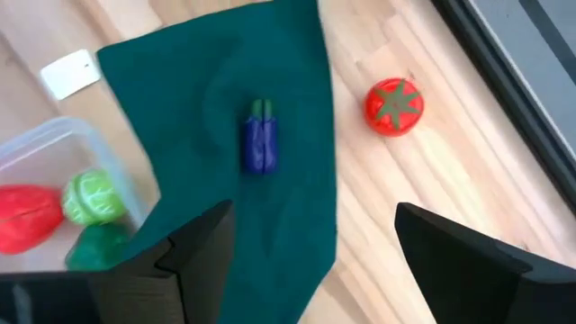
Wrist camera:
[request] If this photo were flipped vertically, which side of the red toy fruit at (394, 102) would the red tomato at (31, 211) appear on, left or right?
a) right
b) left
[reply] b)
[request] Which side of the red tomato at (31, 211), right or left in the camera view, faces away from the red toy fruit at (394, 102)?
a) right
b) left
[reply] b)
